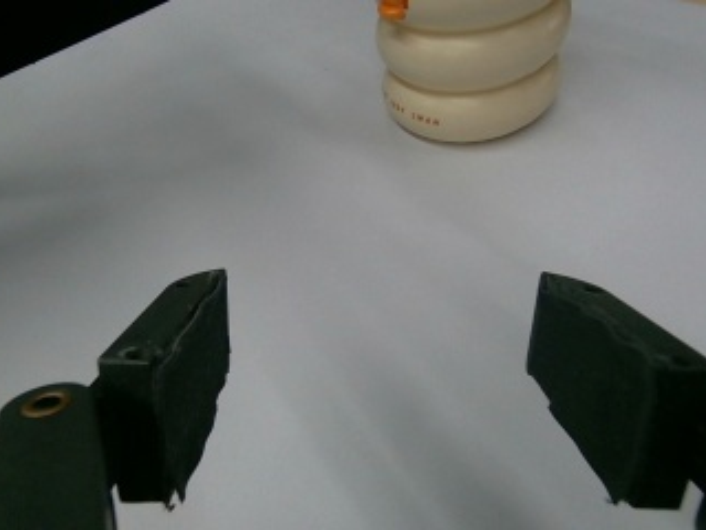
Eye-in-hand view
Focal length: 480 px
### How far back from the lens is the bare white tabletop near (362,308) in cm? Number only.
22.2

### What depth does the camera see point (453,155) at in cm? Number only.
27.6

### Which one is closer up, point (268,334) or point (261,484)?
point (261,484)

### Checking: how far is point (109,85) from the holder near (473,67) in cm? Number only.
34.0

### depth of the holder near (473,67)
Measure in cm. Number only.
23.9

